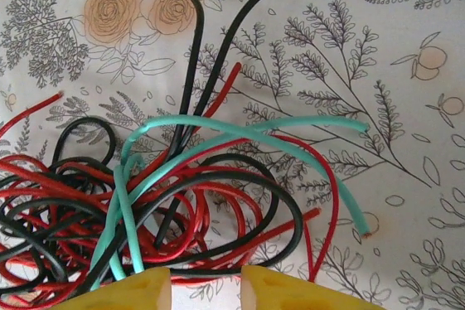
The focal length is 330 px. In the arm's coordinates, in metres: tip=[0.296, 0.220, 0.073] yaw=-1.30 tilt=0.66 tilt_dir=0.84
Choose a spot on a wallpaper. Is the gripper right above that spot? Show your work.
Wallpaper: pixel (368, 50)
Where the gripper would land: (243, 257)
Gap right in the picture ≈ 0.051 m
Gap up in the picture ≈ 0.083 m
Picture right, in the arm's axes = (cos(yaw), sin(yaw)) = (cos(-1.30), sin(-1.30)) = (0.267, -0.964)
Picture up, in the arm's axes = (-sin(yaw), cos(yaw)) = (0.964, 0.267)
Move = gap right × picture right + gap up × picture up = 0.051 × (0.267, -0.964) + 0.083 × (0.964, 0.267) = (0.094, -0.027) m
New position = tip + move = (0.296, 0.220) + (0.094, -0.027) = (0.390, 0.193) m
Length of the move = √(0.094² + (-0.027)²) = 0.098 m
Lined up (within 0.02 m)? 0.098 ≥ 0.02, so no
